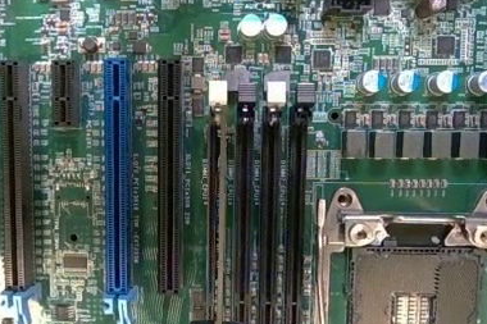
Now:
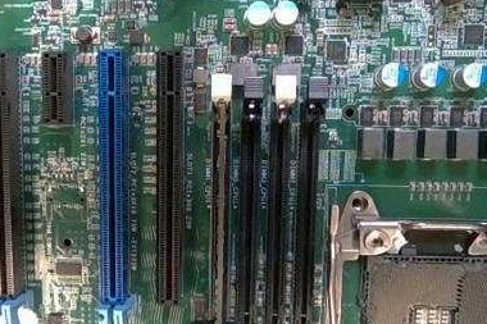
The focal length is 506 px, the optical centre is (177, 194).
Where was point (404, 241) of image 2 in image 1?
[385, 234]
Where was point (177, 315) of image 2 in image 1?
[177, 305]
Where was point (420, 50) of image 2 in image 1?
[398, 59]
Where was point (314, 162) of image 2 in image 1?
[303, 161]
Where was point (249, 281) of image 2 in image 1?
[243, 272]
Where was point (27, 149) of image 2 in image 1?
[36, 150]
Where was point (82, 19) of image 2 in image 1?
[88, 30]
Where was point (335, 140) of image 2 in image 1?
[321, 141]
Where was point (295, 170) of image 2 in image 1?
[285, 169]
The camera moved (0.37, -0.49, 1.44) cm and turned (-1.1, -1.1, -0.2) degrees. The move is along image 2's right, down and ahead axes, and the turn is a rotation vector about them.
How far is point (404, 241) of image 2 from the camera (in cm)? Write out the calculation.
Same point in image 1: (385, 234)
Lens distortion: small
Without the rotation = (385, 234) rotated by (1.1, 1.1, 0.2) degrees = (396, 225)
Disparity in y = 225 - 241 = -16 px
Pixels from centre = 225 - 194 = 31 px
Depth = (focal length × move down - pixels from centre × move ahead) / disparity = (506 × (-0.49) - 31 × 1.44) / (-16) = (-247.94 - 44.64) / (-16) = -292.58 / (-16) = 18.3 cm
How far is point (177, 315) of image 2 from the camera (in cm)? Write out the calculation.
Same point in image 1: (177, 305)
Lens distortion: small
Without the rotation = (177, 305) rotated by (1.1, 1.1, 0.2) degrees = (186, 295)
Disparity in y = 295 - 315 = -20 px
Pixels from centre = 295 - 194 = 101 px
Depth = (focal length × move down - pixels from centre × move ahead) / disparity = (506 × (-0.49) - 101 × 1.44) / (-20) = (-247.94 - 145.44) / (-20) = -393.38 / (-20) = 19.7 cm
